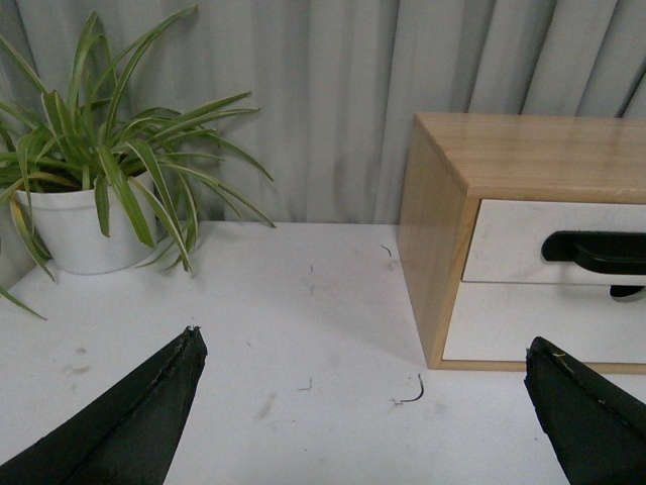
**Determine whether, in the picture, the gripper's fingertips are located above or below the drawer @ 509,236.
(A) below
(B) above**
(A) below

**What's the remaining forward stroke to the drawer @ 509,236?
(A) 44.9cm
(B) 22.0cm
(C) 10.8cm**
(B) 22.0cm

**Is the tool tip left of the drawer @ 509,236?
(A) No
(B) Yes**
(B) Yes

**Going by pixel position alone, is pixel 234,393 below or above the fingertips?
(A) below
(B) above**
(A) below

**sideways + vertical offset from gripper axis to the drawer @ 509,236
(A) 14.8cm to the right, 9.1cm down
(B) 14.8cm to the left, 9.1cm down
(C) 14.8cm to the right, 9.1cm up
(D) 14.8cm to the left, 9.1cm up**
(A) 14.8cm to the right, 9.1cm down

